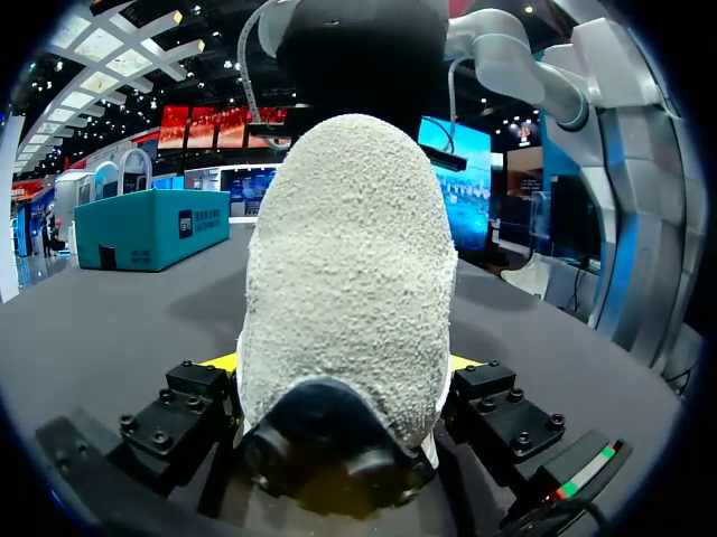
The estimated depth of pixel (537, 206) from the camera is 1.688 metres.
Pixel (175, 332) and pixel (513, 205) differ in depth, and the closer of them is pixel (175, 332).
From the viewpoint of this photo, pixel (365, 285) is 0.058 metres away.
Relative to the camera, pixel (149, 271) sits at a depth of 0.301 metres.
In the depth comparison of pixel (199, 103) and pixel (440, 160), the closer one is pixel (440, 160).
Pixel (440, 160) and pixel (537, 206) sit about 2.376 metres from each other.
